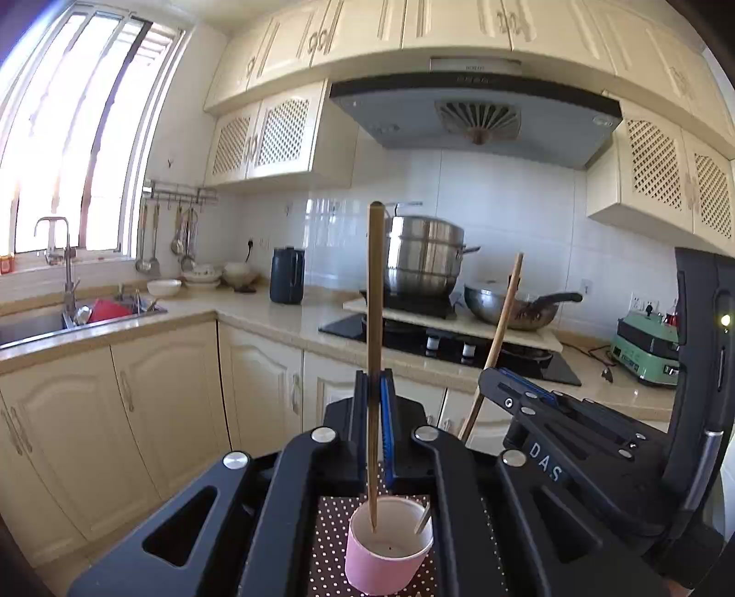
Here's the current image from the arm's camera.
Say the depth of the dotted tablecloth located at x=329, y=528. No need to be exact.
28 centimetres.
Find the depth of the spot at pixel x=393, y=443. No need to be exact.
Somewhere near 8 centimetres.
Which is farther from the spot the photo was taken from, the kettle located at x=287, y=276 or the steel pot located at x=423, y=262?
That's the kettle.
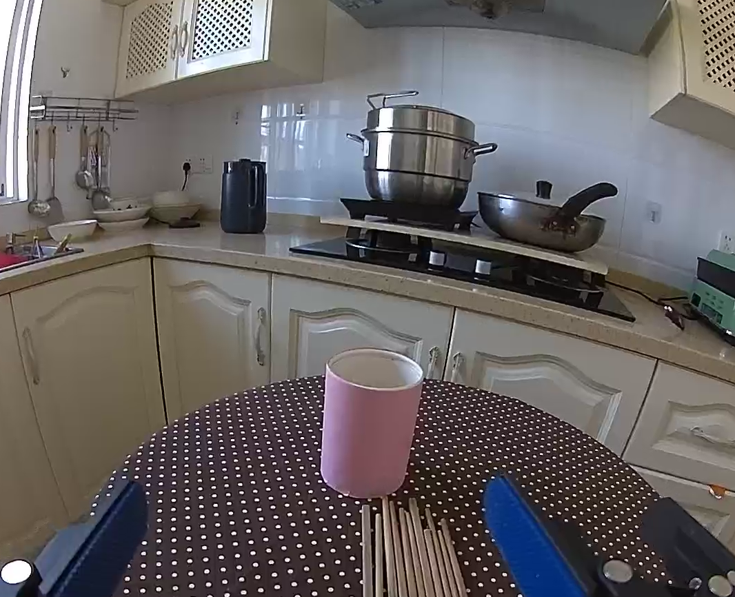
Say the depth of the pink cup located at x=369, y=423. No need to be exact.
32 centimetres.
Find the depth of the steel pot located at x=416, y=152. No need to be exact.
Somewhere near 94 centimetres.
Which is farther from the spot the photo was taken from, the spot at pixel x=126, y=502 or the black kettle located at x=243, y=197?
That's the black kettle located at x=243, y=197.
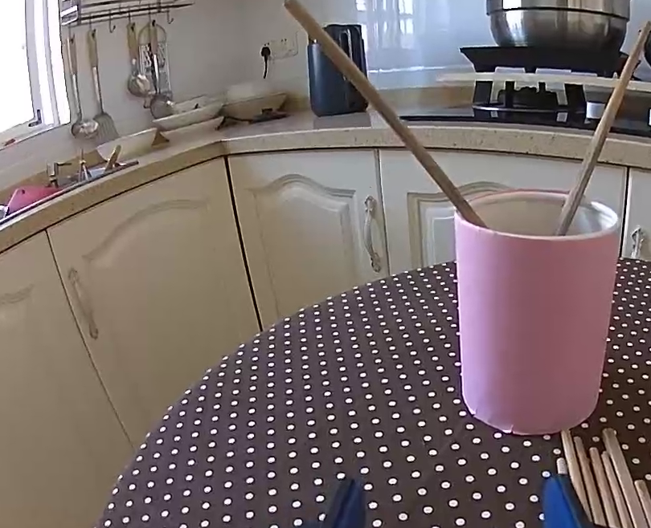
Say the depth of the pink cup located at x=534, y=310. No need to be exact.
20 centimetres.
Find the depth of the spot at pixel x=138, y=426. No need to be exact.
Somewhere near 97 centimetres.
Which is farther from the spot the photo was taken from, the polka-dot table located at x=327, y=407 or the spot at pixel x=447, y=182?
That's the polka-dot table located at x=327, y=407.
